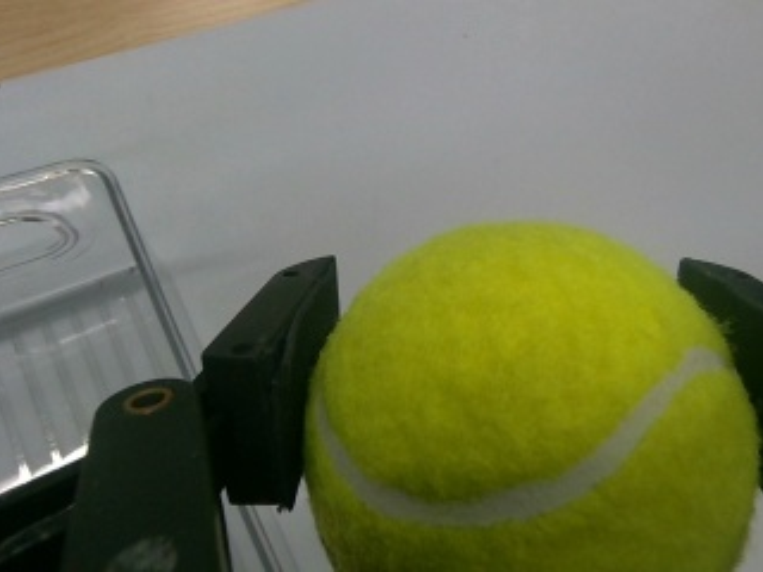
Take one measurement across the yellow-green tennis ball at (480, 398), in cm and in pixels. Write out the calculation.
Actual size ≈ 6.2 cm
Edges: (311, 398), (745, 398)
Size in the image = 745 − 311 = 434 px
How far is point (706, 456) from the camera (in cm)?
6.4
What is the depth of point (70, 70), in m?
0.24
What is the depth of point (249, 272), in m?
0.23
